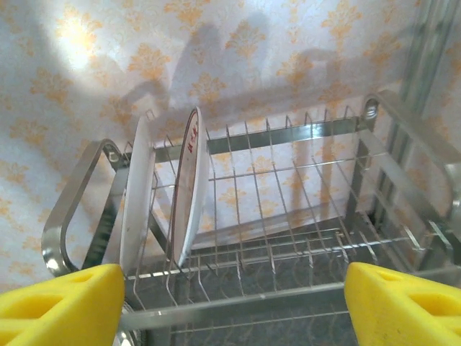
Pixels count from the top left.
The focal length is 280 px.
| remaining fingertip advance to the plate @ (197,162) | 149 mm. |
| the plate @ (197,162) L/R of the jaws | Left. |
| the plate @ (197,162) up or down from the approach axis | Down. |
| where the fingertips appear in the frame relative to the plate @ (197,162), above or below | Below. |
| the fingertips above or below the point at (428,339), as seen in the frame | Above. |
